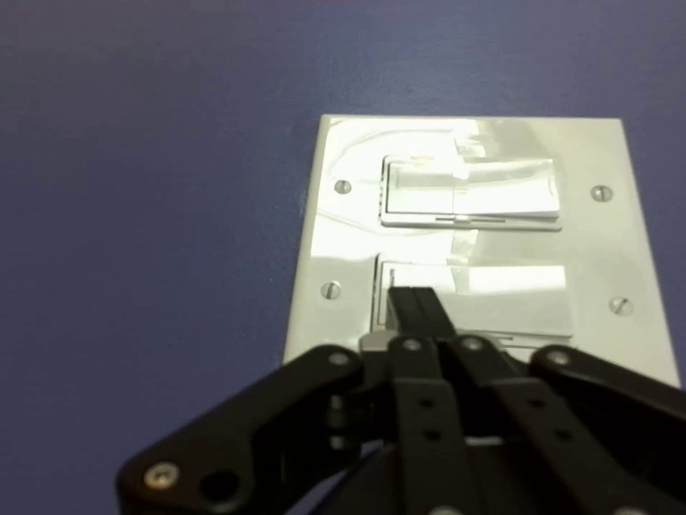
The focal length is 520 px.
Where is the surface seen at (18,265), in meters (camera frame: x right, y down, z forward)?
(-0.126, 0.003, 0.197)

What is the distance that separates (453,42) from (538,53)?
0.04m

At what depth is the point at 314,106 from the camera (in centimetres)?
23.8

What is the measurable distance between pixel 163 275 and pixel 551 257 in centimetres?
14.1

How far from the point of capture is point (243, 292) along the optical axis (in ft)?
0.63

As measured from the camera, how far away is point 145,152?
227 mm

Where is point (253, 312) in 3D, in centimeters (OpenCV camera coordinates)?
(-3.2, 2.0, 18.6)

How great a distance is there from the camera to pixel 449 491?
0.07 metres

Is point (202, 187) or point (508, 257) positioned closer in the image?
point (508, 257)

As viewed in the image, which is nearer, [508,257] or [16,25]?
[508,257]

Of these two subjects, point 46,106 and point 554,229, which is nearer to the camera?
point 554,229

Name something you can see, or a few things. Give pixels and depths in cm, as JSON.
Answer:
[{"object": "switch", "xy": [509, 308], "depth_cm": 17.9}, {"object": "twin", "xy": [504, 189], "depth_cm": 20.4}]

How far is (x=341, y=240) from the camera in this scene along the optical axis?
19.7 centimetres

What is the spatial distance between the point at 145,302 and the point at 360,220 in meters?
0.09

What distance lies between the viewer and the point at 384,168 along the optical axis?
21.3 centimetres

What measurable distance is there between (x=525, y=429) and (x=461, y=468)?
0.02m

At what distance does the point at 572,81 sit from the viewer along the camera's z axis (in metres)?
0.24

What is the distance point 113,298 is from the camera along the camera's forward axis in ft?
0.62
